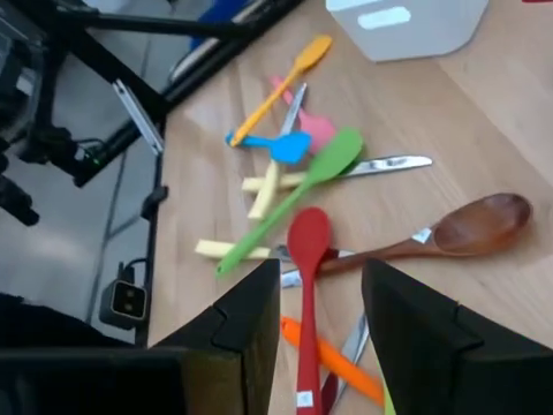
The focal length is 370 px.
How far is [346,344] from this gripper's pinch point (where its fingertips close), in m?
0.202

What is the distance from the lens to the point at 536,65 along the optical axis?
30.4cm

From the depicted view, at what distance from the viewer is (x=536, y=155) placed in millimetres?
270

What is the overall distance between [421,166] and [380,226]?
0.212 ft

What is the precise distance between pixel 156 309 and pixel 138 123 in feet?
1.219

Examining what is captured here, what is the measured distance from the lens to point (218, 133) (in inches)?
22.82

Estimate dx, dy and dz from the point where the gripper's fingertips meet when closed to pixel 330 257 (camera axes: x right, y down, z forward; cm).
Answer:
(3.4, 2.5, 21.7)

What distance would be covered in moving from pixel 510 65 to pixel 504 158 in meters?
0.097

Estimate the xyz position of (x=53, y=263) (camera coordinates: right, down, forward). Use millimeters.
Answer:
(-1764, 443, 2954)

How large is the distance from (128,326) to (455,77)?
439mm

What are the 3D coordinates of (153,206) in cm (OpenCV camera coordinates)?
(-19.2, -0.1, 58.5)

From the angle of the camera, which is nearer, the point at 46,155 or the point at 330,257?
the point at 330,257

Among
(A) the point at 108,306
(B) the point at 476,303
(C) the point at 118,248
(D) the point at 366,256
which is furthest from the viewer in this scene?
(C) the point at 118,248

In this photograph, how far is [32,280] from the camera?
3028 mm

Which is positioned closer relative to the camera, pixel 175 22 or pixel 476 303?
pixel 476 303

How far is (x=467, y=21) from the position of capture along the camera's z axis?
34.4 cm

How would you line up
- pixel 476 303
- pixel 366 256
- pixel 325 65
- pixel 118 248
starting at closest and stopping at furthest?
pixel 476 303
pixel 366 256
pixel 325 65
pixel 118 248

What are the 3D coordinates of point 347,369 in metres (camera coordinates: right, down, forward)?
(0.051, 0.117, 0.266)

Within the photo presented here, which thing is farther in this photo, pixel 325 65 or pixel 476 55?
pixel 325 65

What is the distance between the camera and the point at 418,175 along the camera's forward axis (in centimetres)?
32.2

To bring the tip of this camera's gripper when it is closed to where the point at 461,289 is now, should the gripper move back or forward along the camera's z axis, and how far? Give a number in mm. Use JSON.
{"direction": "forward", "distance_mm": 148}

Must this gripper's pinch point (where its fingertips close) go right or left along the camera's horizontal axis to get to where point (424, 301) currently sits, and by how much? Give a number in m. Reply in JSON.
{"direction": "right", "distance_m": 0.017}

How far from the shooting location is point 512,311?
232 millimetres

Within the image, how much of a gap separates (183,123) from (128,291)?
1.118 ft

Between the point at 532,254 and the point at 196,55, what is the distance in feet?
2.255

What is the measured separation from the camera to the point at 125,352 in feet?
0.116

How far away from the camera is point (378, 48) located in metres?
0.406
